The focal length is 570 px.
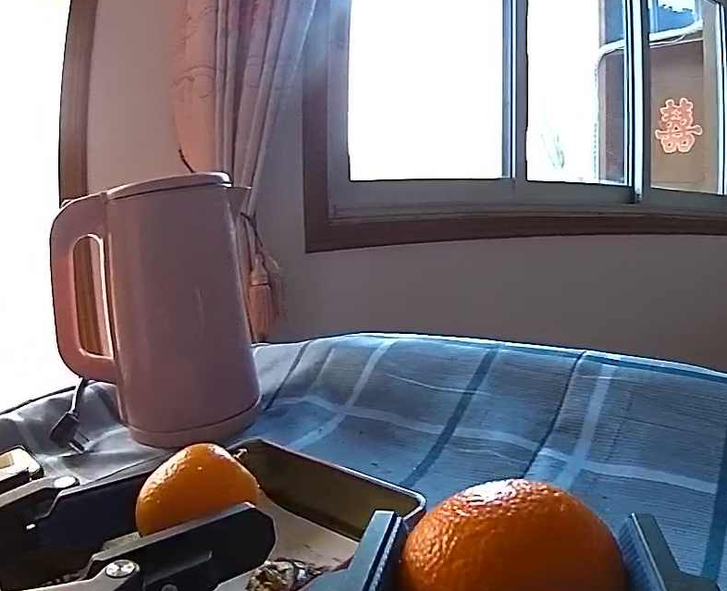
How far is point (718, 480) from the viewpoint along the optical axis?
0.295 metres

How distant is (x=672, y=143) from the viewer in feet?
6.096

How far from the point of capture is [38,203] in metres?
1.090

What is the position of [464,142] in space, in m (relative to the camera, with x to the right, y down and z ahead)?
(0.261, -0.423, 1.511)

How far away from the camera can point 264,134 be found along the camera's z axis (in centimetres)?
110.0

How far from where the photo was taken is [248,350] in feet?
1.723

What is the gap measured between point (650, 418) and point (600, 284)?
1.379m

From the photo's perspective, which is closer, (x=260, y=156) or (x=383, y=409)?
(x=383, y=409)

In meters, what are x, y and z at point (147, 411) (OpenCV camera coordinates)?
(-0.198, 0.094, 0.479)

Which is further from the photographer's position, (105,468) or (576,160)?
(576,160)

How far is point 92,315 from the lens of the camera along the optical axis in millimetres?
1119

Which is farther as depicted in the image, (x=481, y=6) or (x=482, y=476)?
(x=481, y=6)

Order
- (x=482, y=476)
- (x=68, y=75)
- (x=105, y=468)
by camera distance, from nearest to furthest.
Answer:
1. (x=482, y=476)
2. (x=105, y=468)
3. (x=68, y=75)

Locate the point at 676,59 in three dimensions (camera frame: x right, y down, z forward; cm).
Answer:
(112.0, -95.9, 180.8)

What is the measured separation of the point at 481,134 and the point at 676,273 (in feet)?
2.875

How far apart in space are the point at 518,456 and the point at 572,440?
43 millimetres

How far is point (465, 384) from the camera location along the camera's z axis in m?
0.452

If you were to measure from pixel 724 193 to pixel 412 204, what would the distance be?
1.401 metres

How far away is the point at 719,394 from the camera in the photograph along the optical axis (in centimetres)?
34.5

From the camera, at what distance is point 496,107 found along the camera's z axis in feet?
5.023

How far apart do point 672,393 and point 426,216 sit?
3.470ft

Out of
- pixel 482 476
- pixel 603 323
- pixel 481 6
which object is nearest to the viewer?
pixel 482 476

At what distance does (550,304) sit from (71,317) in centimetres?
135.1
